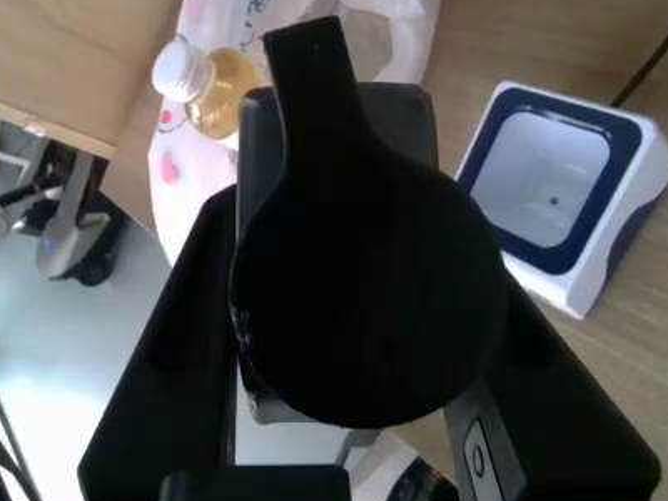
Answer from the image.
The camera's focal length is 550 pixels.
Tell me the distance from the viewpoint to the scanner at pixel column 553, row 186. -> 30.9 centimeters
Tell me the distance from the viewpoint to the spot at column 570, row 37. -> 38.4 centimeters
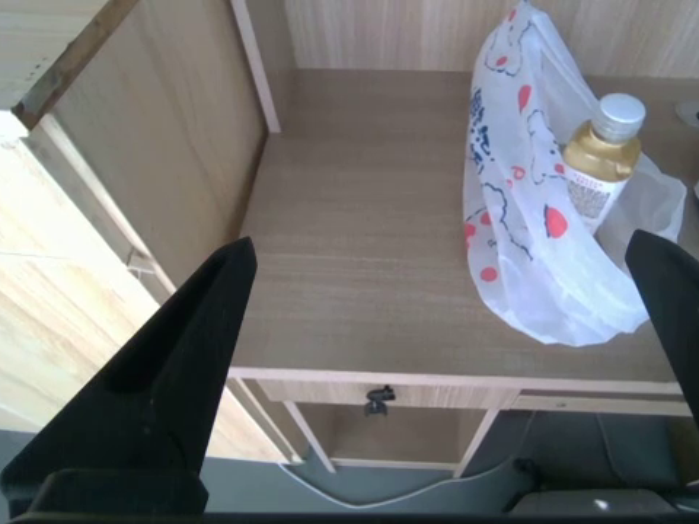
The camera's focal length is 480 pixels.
Tell me the distance from the viewpoint to the spot at column 12, row 430. -> 110.6 centimeters
Tell me the distance from the viewpoint to the bag at pixel column 540, row 217. -> 41.9 centimeters
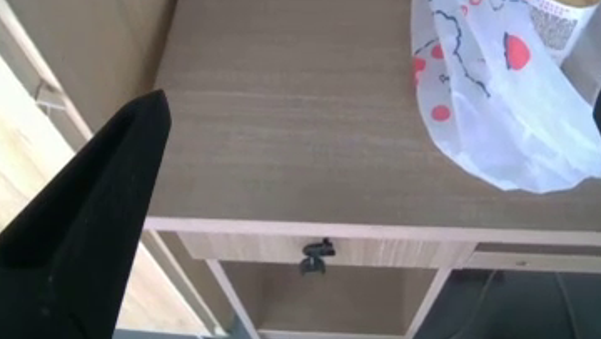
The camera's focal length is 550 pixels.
Tell me the distance from the viewpoint to the spot at column 124, row 49. -> 52.8 centimeters
Tell me the distance from the viewpoint to the spot at column 286, row 274. -> 108.2 centimeters
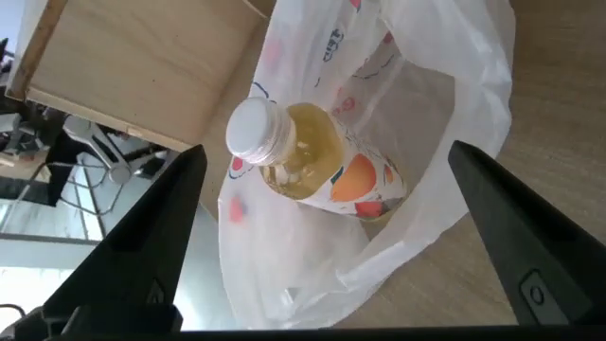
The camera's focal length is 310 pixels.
Tell me the distance from the viewpoint to the bag at pixel column 407, row 76. -> 32.4 centimeters
Tell me the distance from the viewpoint to the bottle at pixel column 317, row 161. -> 19.1 centimeters
